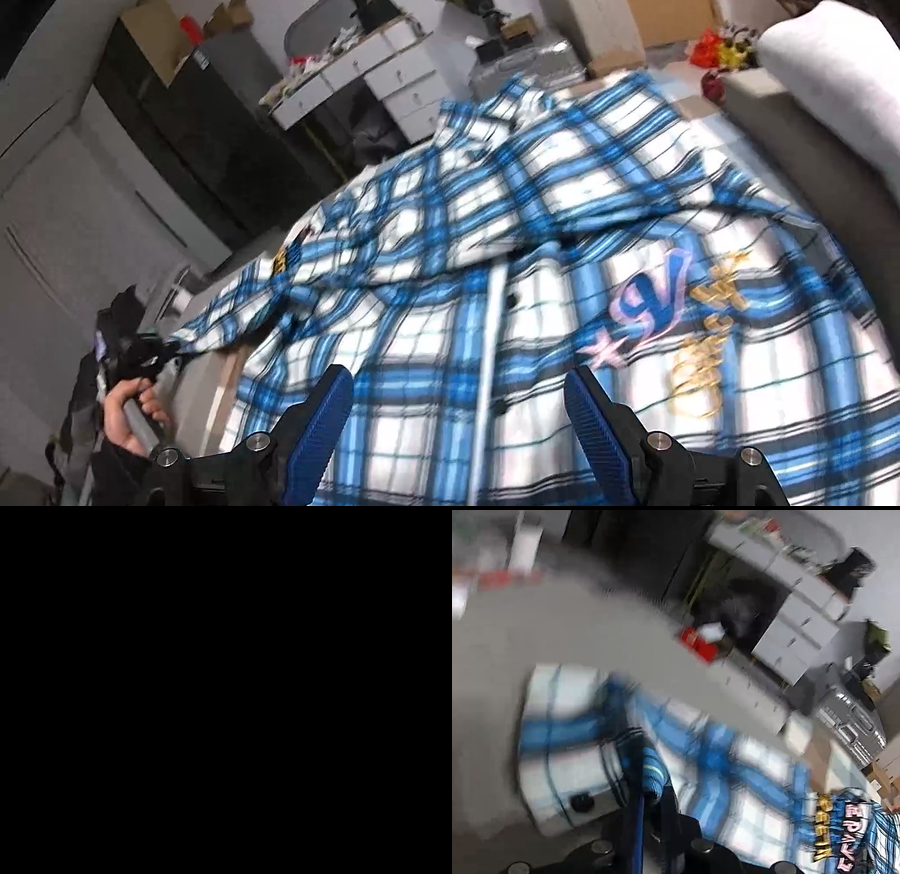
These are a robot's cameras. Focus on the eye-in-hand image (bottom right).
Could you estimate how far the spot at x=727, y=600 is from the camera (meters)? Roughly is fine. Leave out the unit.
1.6

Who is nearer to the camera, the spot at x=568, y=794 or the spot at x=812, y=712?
spot at x=568, y=794

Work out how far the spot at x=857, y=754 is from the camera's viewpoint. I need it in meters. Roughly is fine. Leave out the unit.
1.2

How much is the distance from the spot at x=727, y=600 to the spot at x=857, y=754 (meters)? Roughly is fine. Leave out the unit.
1.2

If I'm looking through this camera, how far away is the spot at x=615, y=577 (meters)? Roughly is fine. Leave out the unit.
1.8

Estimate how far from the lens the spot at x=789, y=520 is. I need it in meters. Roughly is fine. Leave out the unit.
1.4

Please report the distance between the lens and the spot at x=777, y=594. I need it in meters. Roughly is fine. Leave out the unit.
1.5

